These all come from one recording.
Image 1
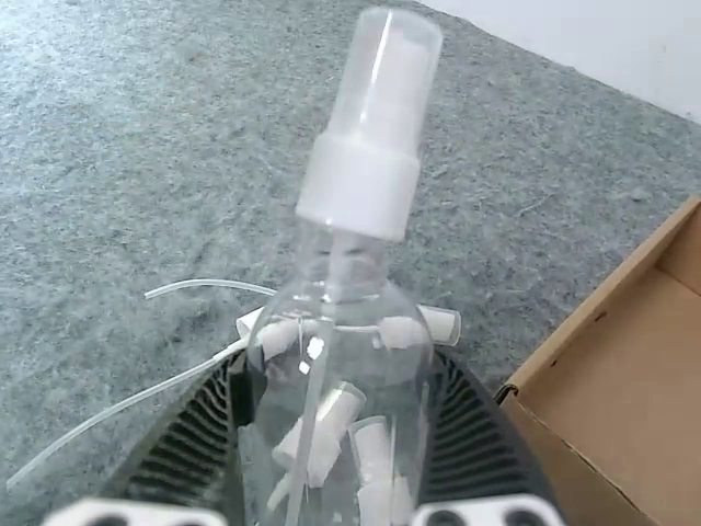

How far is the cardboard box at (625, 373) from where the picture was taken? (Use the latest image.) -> ~9.7 inches
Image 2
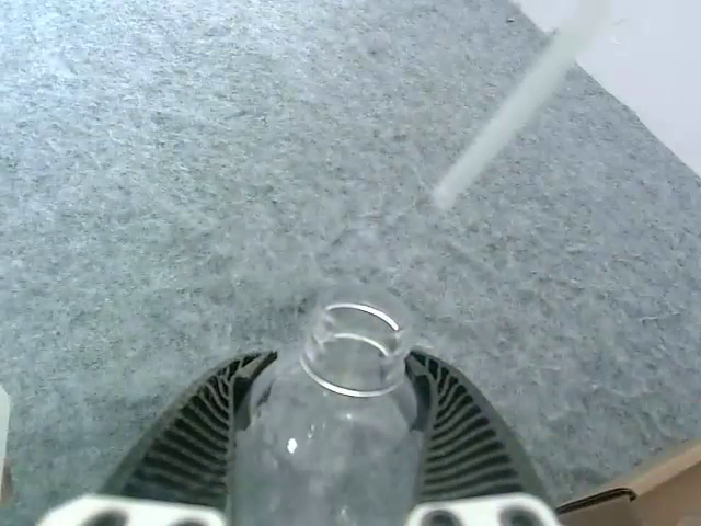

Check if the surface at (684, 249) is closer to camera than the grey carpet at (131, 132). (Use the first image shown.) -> yes
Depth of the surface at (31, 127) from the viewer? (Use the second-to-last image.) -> ~13.5 inches
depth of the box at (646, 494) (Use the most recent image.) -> ~6.9 inches
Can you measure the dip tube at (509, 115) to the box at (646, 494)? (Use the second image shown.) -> ~11.9 inches
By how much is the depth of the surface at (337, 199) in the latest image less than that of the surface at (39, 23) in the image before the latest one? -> 5.5 inches
